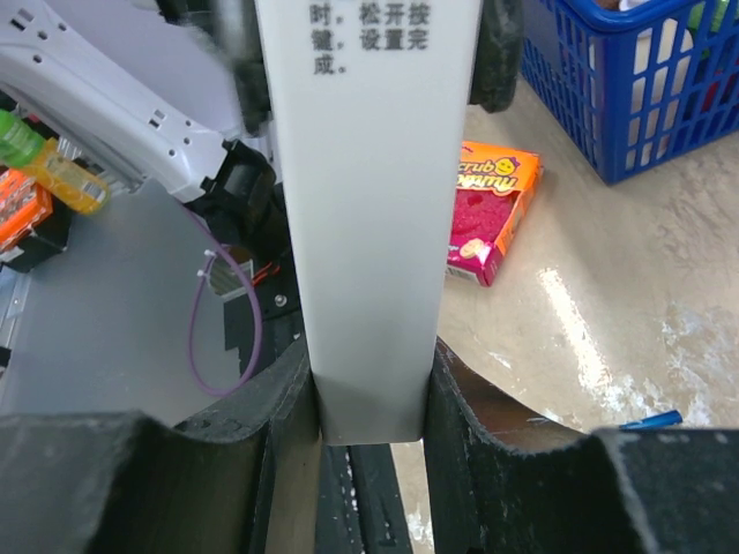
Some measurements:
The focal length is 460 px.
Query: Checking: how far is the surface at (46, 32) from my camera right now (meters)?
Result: I'd estimate 0.335 m.
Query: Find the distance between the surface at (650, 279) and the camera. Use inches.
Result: Looks like 15.3 in.
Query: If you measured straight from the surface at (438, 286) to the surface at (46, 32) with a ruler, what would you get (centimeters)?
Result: Close to 40.3 cm.
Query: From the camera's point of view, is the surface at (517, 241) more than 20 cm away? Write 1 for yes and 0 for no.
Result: 1
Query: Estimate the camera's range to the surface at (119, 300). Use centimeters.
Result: It's about 63.2 cm away.
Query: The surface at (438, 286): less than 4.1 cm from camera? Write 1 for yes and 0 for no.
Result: 0
